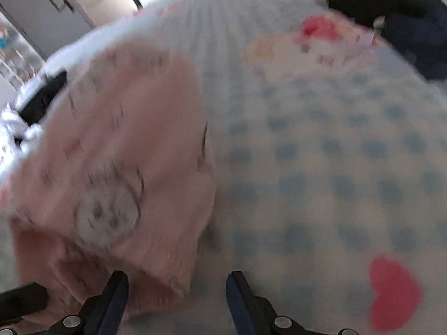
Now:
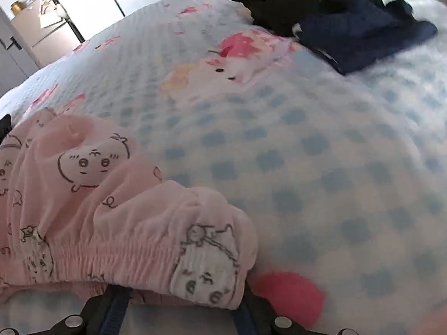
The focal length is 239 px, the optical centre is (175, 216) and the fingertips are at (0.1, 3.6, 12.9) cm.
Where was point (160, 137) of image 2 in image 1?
[255, 105]
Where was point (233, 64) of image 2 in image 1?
[319, 46]
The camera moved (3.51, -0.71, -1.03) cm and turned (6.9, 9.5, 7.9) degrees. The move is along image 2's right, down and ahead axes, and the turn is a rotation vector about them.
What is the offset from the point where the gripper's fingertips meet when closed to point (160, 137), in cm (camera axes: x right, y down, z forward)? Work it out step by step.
Same point in image 1: (255, 105)
Lens distortion: too large to triangulate
Depth ≈ 19.5 cm
Right of the camera ≈ -1.3 cm
Down from the camera ≈ -6.8 cm
From the fingertips = (right, down, depth) - fingertips = (-1.3, -6.8, 19.5) - (0.1, 3.6, 12.9) = (-1.4, -10.4, 6.6) cm
Between the fingers? no
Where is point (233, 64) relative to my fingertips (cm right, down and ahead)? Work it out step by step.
Same point in image 1: (319, 46)
Lens distortion: too large to triangulate
Depth ≈ 23.5 cm
Right of the camera ≈ 6.9 cm
Down from the camera ≈ -18.1 cm
From the fingertips = (right, down, depth) - fingertips = (6.9, -18.1, 23.5) - (0.1, 3.6, 12.9) = (6.8, -21.7, 10.6) cm
Between the fingers? no
